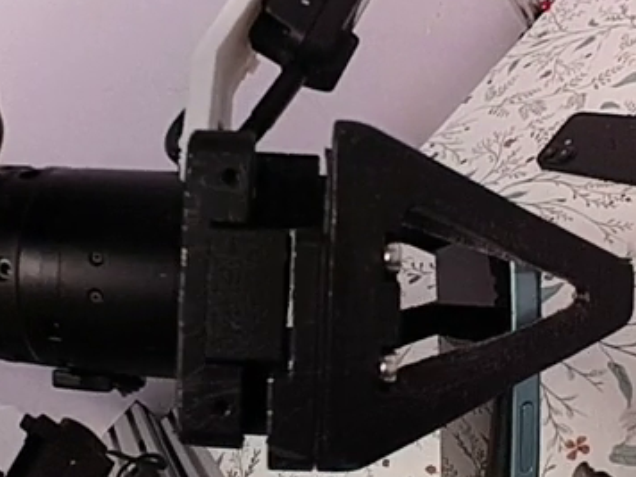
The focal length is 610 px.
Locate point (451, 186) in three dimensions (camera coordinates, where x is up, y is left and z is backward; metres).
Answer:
(0.010, -0.026, -0.117)

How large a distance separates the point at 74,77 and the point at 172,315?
20.27 inches

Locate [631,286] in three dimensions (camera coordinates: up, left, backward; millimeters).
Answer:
(-12, -74, -132)

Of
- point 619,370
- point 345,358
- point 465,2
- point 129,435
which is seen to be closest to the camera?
point 345,358

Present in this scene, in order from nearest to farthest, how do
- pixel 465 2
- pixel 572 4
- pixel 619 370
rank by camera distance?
1. pixel 619 370
2. pixel 572 4
3. pixel 465 2

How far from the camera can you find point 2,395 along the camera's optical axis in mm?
592

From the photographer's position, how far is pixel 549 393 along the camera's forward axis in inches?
13.28

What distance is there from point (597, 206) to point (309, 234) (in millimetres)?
375

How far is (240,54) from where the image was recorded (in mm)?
151

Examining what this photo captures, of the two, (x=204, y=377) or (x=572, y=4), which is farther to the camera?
(x=572, y=4)

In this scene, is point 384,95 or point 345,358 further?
point 384,95

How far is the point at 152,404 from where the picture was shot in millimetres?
660

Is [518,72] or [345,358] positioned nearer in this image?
[345,358]

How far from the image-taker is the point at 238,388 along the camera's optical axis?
11.4 cm

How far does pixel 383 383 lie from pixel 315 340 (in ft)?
0.055

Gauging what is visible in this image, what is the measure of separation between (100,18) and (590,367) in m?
0.542

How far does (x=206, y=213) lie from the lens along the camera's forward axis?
0.114 m

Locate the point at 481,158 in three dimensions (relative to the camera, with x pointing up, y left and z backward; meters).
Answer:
(0.077, -0.159, -0.573)

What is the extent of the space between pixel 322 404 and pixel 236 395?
1.7 cm

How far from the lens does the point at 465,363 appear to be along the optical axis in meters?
0.120

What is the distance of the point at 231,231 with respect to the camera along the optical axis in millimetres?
113

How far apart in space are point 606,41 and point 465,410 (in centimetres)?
58.7

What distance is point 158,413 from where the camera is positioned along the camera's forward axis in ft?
2.156
